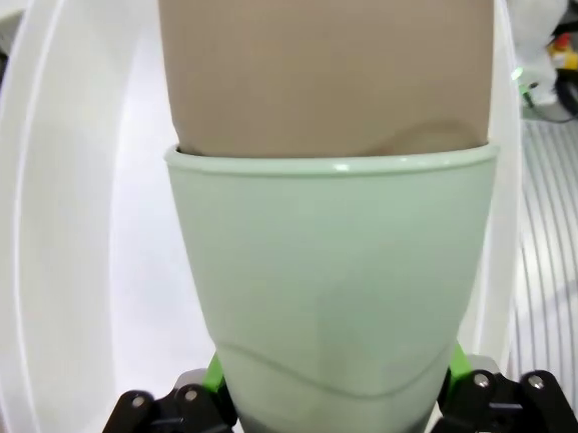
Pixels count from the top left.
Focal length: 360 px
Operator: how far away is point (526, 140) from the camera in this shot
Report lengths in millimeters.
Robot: 582 mm
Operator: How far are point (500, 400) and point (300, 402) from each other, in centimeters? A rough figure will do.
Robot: 6 cm
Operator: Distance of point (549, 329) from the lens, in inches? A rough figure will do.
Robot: 18 in
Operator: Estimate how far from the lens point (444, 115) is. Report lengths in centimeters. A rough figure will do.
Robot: 5 cm
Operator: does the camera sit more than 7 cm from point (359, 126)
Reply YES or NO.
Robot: NO
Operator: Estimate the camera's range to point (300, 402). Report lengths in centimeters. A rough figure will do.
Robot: 8 cm
